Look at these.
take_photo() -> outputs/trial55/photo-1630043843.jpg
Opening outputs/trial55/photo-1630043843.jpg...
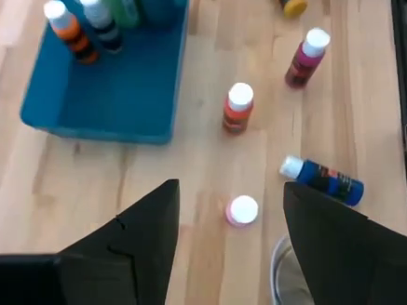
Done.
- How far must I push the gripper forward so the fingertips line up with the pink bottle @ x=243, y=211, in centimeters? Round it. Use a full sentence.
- The pink bottle @ x=243, y=211 lies ahead of the gripper tips, along the gripper axis, by 15 cm.
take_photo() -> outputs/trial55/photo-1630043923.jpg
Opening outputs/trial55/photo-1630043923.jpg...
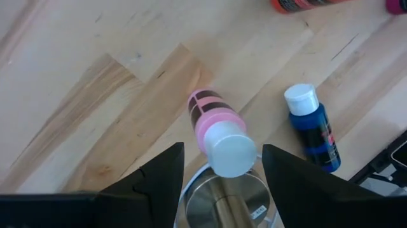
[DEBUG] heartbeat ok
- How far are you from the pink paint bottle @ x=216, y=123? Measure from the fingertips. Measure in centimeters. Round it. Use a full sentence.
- Distance from the claw tips to the pink paint bottle @ x=216, y=123 is estimated at 2 cm.
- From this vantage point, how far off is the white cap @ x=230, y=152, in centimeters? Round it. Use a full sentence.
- Seen from the camera, the white cap @ x=230, y=152 lies at a depth of 11 cm.
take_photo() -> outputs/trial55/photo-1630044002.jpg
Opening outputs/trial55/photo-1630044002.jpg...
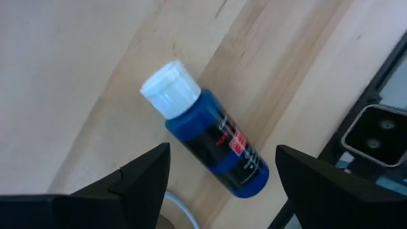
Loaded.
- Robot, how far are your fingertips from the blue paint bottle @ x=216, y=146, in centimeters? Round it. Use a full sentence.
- The gap between the jaw tips and the blue paint bottle @ x=216, y=146 is about 1 cm.
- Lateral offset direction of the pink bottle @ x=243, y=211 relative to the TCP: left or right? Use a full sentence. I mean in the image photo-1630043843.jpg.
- Relative to the gripper, the pink bottle @ x=243, y=211 is on the right.
